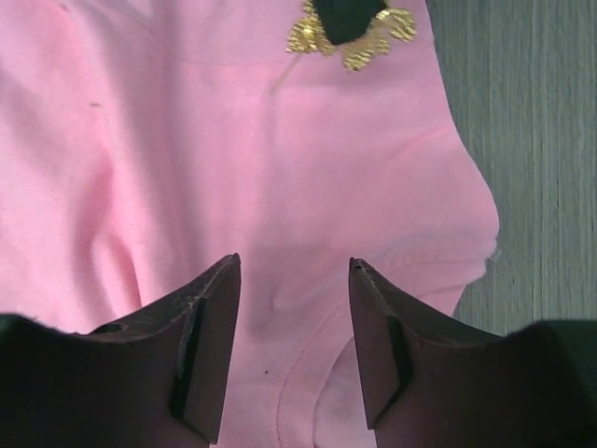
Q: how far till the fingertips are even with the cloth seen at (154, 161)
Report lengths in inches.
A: 2 inches
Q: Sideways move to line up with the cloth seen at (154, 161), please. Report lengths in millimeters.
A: left by 63 millimeters
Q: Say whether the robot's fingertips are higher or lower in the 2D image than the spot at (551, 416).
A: higher
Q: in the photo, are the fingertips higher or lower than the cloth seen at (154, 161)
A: lower
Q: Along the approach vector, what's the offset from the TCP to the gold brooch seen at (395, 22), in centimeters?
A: 4 centimeters
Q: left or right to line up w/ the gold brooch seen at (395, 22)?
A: right
